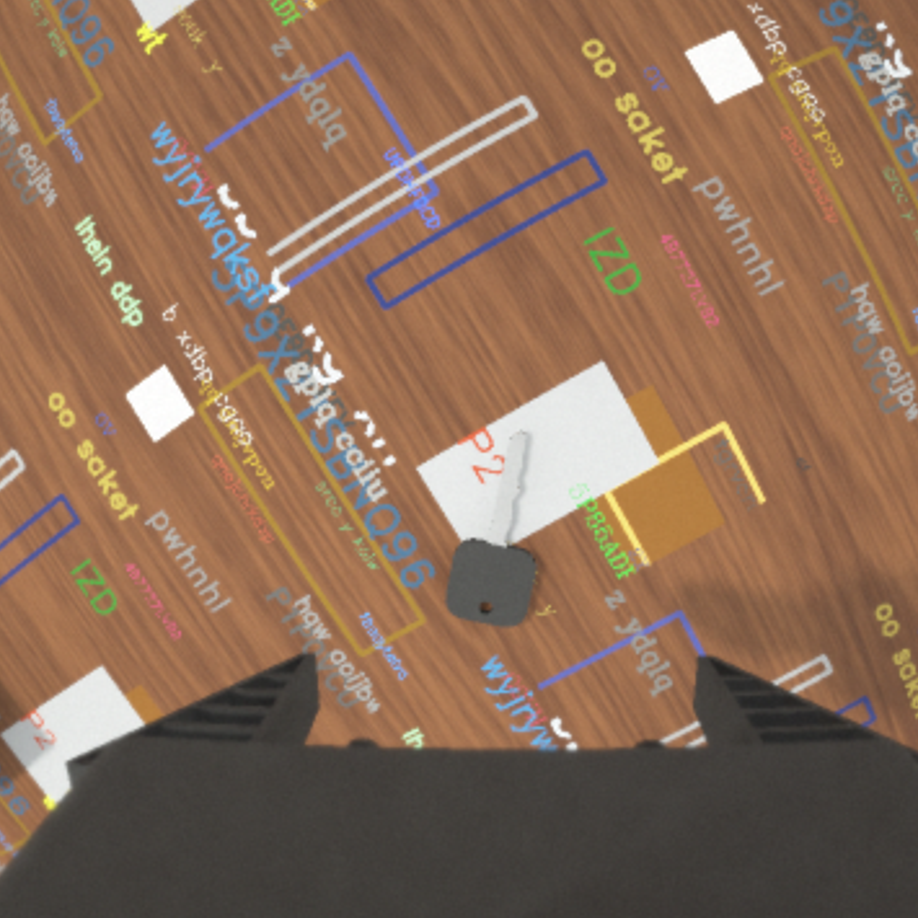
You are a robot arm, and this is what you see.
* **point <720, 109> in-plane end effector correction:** Right 6.0 cm, up 12.7 cm
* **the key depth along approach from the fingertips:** 9.8 cm
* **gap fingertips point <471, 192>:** 14.1 cm
